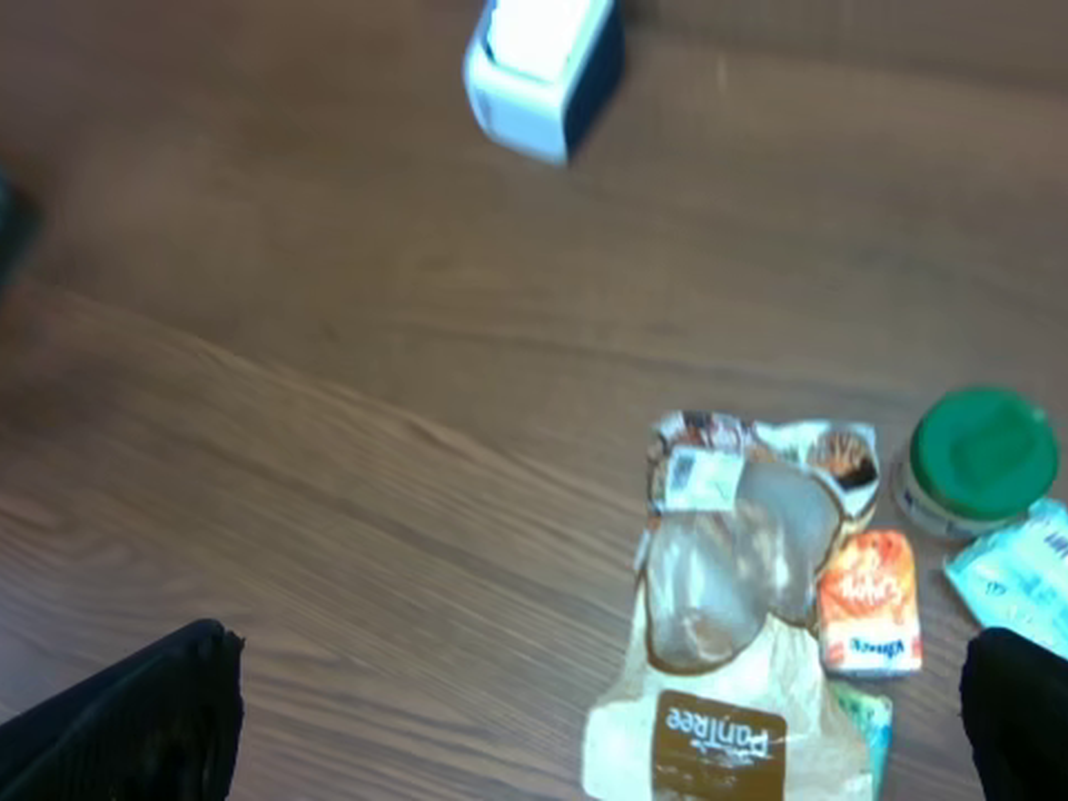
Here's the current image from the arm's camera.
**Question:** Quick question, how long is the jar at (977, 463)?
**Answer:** 9.1 cm

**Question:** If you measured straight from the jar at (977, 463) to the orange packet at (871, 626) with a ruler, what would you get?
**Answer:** 10.6 cm

